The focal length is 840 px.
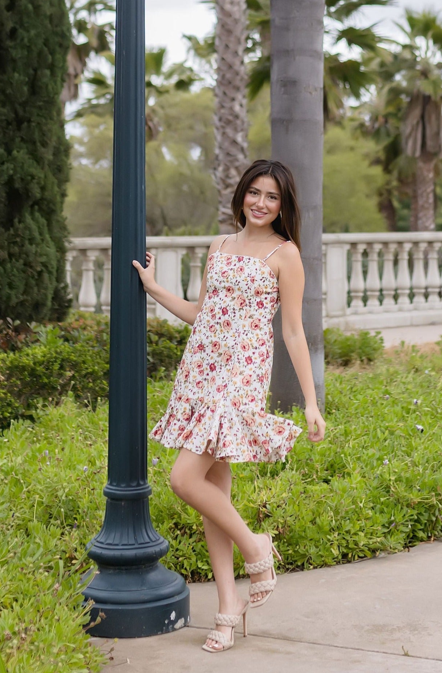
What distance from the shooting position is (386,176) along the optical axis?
3343 centimetres

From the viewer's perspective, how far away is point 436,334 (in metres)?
10.2

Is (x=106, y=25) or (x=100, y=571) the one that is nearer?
(x=100, y=571)

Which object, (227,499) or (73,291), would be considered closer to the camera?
(227,499)

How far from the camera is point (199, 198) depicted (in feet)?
115

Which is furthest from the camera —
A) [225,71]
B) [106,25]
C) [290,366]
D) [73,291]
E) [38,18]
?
[106,25]

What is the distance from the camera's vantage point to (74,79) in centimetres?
2022

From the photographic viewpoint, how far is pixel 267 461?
3.03 meters

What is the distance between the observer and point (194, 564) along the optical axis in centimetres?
374

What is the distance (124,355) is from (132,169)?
708 mm

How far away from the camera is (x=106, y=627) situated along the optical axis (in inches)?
122

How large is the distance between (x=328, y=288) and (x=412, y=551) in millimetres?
6024

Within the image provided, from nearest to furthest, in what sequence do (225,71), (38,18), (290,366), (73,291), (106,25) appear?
(290,366)
(38,18)
(73,291)
(225,71)
(106,25)

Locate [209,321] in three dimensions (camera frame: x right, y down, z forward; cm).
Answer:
(-4, -6, 313)

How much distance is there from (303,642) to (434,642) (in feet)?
1.56

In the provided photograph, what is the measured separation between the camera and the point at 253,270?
311 cm

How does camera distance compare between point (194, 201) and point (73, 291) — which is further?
point (194, 201)

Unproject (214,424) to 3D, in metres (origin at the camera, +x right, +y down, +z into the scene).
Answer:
(-0.02, 0.31, 2.92)

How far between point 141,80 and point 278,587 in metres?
2.18

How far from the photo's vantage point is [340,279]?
394 inches

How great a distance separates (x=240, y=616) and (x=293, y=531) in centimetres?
83

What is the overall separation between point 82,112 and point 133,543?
25470 millimetres

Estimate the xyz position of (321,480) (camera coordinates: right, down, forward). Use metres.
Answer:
(0.54, 0.77, 4.47)
